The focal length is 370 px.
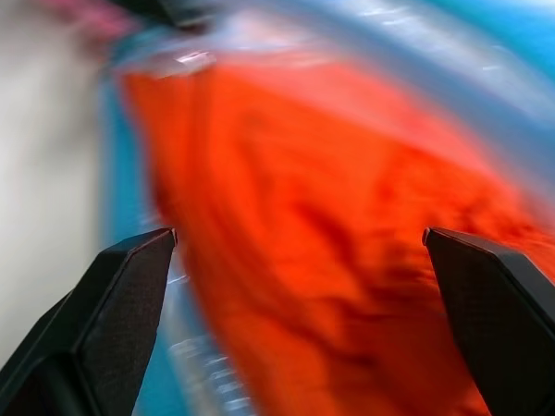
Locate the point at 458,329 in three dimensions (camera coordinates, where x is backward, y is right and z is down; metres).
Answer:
(-0.086, 0.042, 0.028)

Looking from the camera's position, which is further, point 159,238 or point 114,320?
point 159,238

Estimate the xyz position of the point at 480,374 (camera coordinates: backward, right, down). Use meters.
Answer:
(-0.077, 0.043, 0.035)

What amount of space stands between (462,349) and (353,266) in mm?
31

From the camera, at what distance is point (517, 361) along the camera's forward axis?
6.7 cm

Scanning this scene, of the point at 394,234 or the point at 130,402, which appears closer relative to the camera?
the point at 130,402

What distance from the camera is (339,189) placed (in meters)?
0.107

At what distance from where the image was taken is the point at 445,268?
0.092m

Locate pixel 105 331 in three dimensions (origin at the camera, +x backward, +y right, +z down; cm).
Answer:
(-6.2, -3.0, 2.1)

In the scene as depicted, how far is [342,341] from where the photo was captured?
0.090 m

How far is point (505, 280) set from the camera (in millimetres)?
69

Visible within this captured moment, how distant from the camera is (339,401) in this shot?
0.084m

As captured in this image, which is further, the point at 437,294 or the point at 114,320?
the point at 437,294

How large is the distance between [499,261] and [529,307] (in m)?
0.011

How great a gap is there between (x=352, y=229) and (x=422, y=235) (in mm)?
19

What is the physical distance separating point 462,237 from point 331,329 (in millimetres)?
39

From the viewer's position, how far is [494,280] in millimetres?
73

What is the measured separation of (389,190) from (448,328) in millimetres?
41

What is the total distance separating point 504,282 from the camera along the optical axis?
0.070m

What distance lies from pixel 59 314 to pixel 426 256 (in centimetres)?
8.8

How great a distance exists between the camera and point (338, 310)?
93 mm
